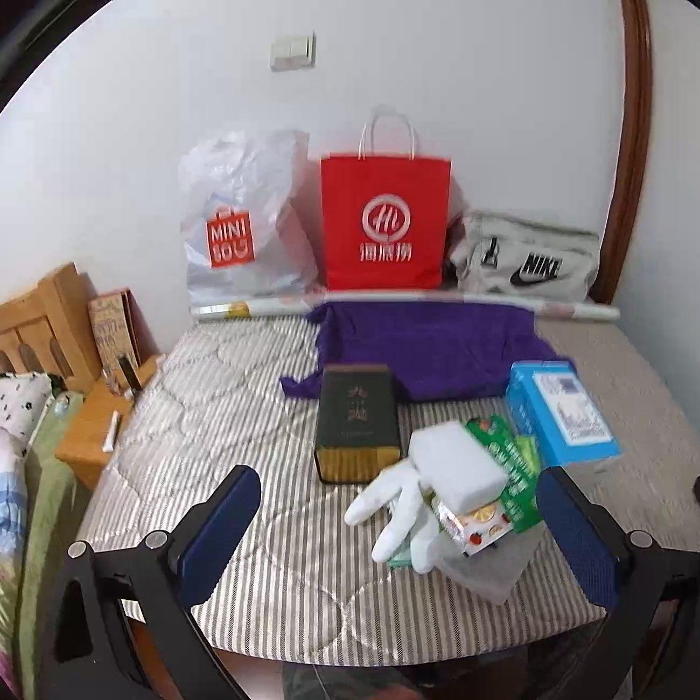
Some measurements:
Q: Sorting the image centre and the white sponge block at (x=456, y=466) by x descending, which comes first, the object or the centre?
A: The object.
Q: With x increasing rightward, is the step dx from the image centre to the blue tissue pack positive?
A: Yes.
Q: Which side of the blue tissue pack, right or left from the camera's view, can a gripper come in from sideways with no risk of bumping the white sponge block at (x=456, y=466)?
A: Right.
